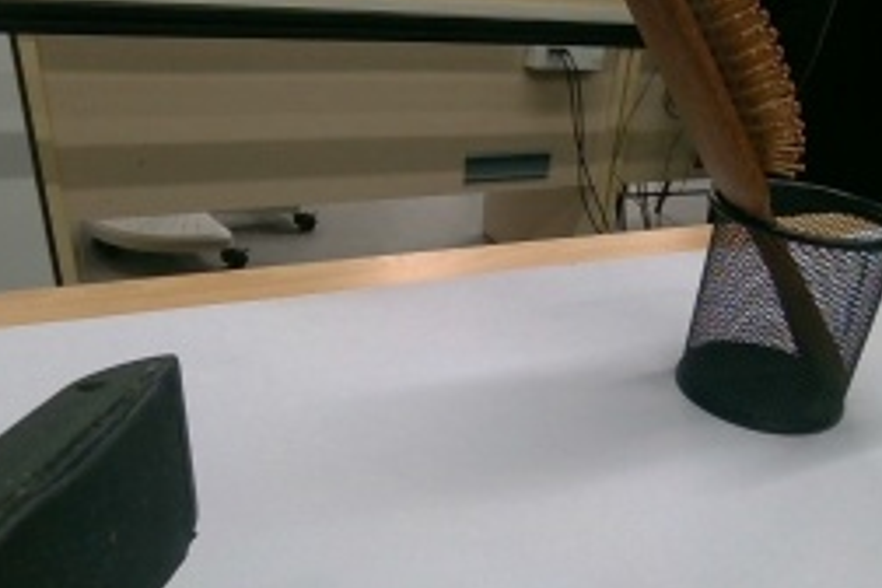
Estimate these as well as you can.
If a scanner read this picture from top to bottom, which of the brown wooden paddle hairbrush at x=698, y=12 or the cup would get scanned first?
the brown wooden paddle hairbrush
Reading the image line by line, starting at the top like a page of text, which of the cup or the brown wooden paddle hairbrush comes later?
the cup
